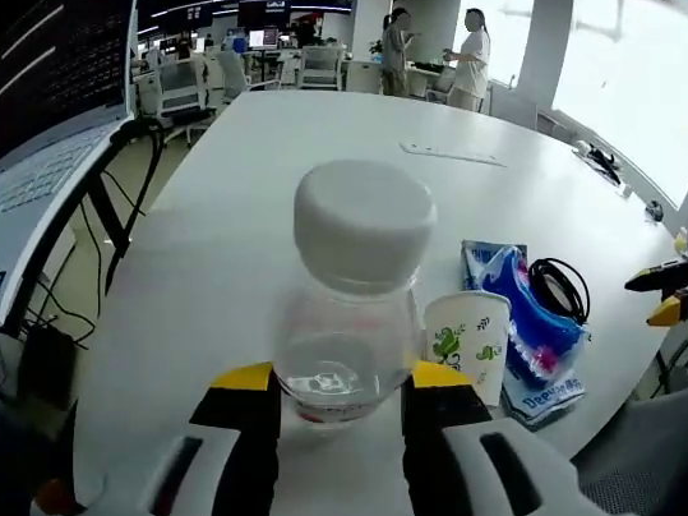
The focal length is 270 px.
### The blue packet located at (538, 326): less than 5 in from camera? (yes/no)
No

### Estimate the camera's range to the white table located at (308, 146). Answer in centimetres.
48.4 cm

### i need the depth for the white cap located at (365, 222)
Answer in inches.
2.1 in

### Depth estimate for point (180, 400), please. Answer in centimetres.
16.1 cm

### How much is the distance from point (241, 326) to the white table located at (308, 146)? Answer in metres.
0.384 m

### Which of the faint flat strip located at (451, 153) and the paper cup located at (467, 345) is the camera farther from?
The faint flat strip

